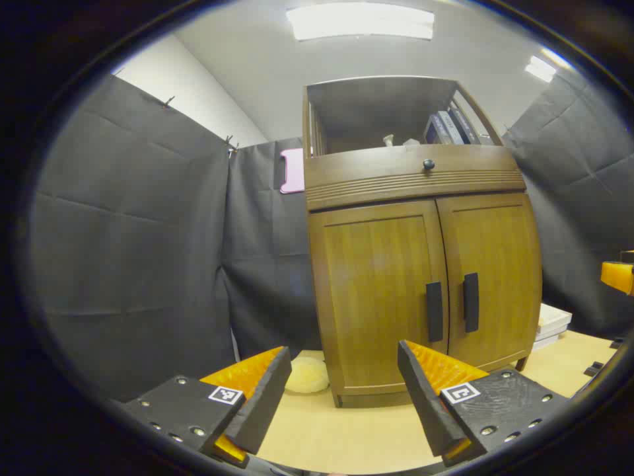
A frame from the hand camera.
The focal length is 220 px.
what is distance between the point at column 363, row 375 and the point at column 325, row 287
(Unit: cm) No need to be exact. Just the number.
Answer: 20
Which is closer to where the photo was taken from, the point at column 325, row 287 or the point at column 295, row 259?
Answer: point at column 325, row 287
What's the camera depth reading for the point at column 321, row 257 (cm)? No need to be exact. Just the number.
Answer: 33
